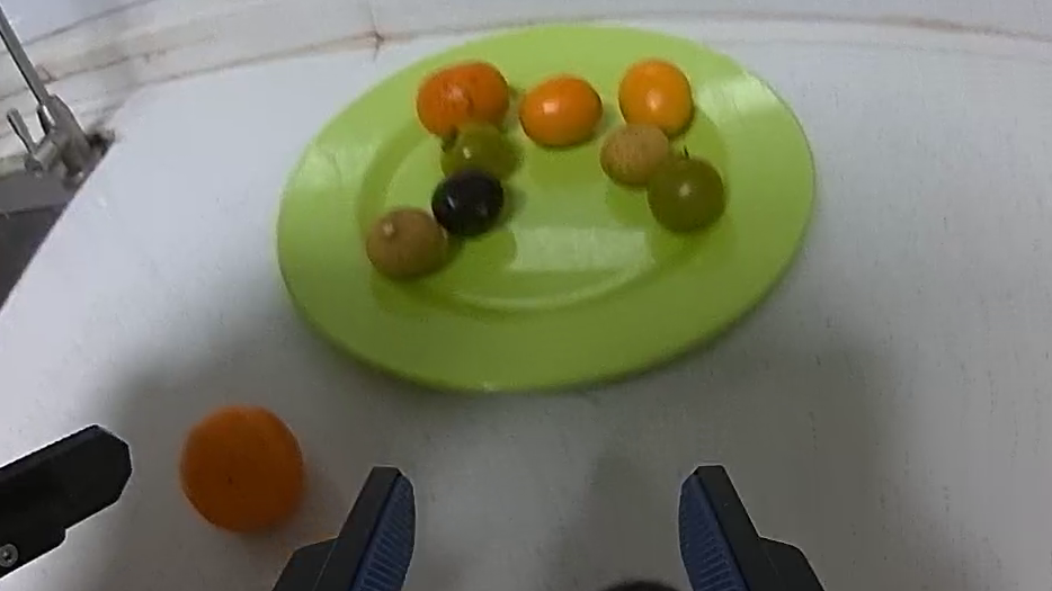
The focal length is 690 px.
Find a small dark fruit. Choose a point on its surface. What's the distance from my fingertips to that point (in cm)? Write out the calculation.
Where the fingertips would meet: pixel (551, 486), depth: about 12.9 cm
Small dark fruit: pixel (470, 200), depth: about 25.2 cm
Forward = object depth - fingertip depth = 25.2 - 12.9 = 12.3 cm
Right of the fingertips: about -2.9 cm
Down from the fingertips: about -7.1 cm
Distance = sqrt(forward^2 + right^2 + down^2) = sqrt(12.3^2 + (-2.9)^2 + (-7.1)^2) = 14.5 cm
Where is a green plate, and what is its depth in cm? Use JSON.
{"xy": [577, 292], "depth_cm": 24.0}
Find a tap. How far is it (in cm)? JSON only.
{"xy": [63, 144], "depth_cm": 37.0}
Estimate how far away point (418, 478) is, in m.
0.206
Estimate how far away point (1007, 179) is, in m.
0.257
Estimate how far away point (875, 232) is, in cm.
24.7
